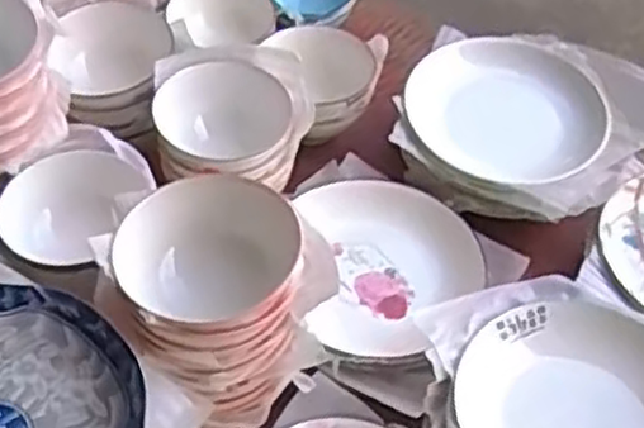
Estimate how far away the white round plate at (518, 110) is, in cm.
92.6
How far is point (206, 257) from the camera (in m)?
0.633
